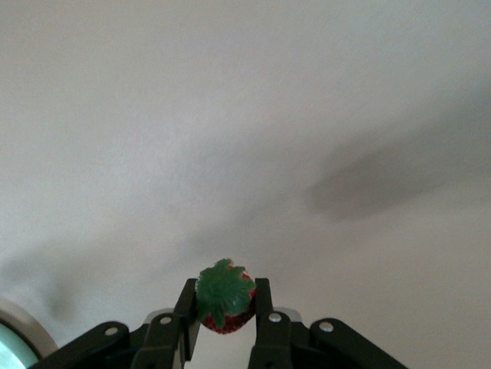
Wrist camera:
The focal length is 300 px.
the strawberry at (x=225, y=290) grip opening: 0.027 m
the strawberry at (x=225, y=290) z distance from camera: 0.135 m
